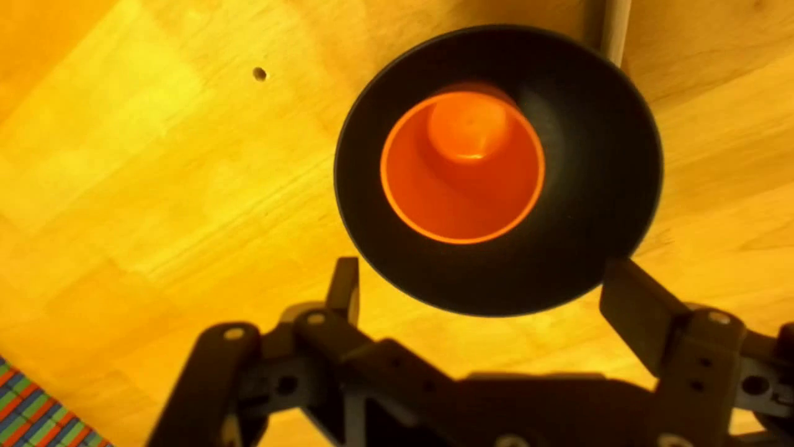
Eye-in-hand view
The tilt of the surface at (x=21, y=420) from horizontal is 70 degrees.
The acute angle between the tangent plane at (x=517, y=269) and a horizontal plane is 74 degrees.
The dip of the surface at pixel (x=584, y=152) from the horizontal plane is 47 degrees.
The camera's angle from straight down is 34 degrees.
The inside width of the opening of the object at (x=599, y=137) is 6.4 inches.
